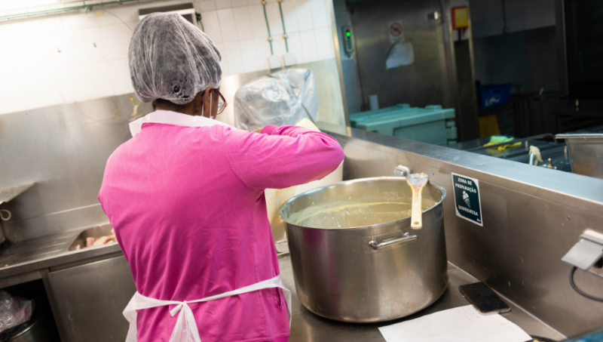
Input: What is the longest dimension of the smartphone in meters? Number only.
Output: 0.14
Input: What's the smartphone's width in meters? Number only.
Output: 0.06
